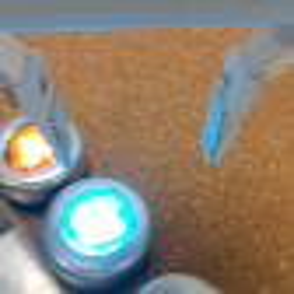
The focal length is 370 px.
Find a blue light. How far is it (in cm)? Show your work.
Position in the image: (96, 222)
Edges: (61, 222), (134, 222)
Size in the image = 134 - 61 = 73 px
Physical size ≈ 4.4 cm
Distance from the camera = focal length × physical size / size in the image = 370 × 4.4 / 73 = 22.3 cm
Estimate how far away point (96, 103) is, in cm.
33.3
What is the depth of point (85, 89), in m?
0.342
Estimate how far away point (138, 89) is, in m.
0.344
